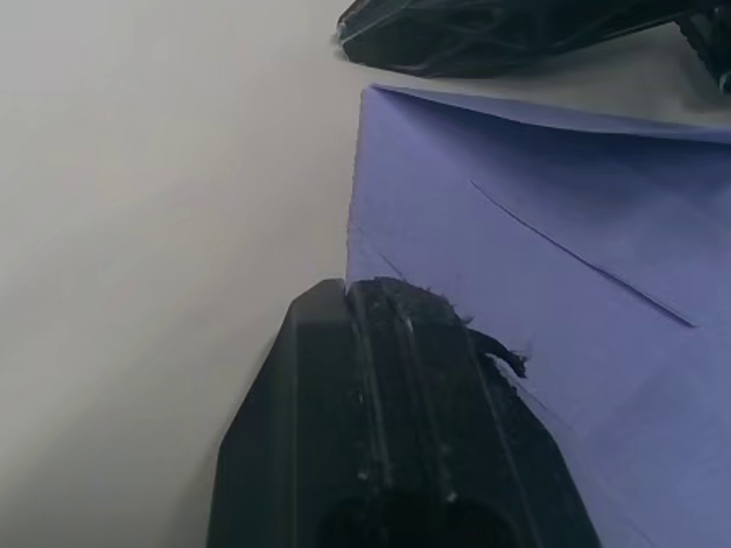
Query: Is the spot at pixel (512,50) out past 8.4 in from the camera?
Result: Nope
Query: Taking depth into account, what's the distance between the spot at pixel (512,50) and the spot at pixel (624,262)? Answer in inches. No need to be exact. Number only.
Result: 2
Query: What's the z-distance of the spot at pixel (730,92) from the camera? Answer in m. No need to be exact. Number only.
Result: 0.14
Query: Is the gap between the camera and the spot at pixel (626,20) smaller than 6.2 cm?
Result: Nope
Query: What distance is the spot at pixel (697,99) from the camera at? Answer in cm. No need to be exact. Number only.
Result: 14
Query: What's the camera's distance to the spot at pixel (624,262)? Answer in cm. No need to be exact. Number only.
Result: 11
